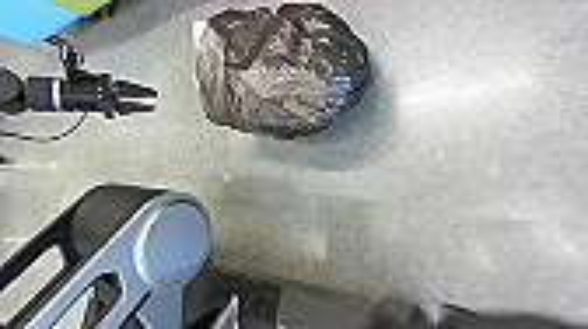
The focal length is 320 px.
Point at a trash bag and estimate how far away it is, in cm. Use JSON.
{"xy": [281, 75], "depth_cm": 56.1}
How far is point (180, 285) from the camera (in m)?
0.437
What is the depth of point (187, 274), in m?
0.445
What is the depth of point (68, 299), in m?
0.336
